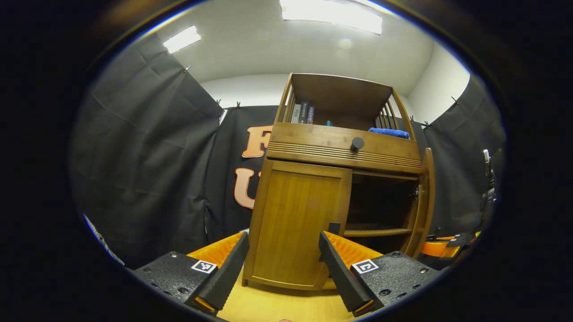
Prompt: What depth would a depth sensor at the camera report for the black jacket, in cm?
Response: not visible

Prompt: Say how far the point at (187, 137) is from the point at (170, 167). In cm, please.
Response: 27.7

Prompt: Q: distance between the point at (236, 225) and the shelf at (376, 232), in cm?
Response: 90.0

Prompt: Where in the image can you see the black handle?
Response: (333, 227)

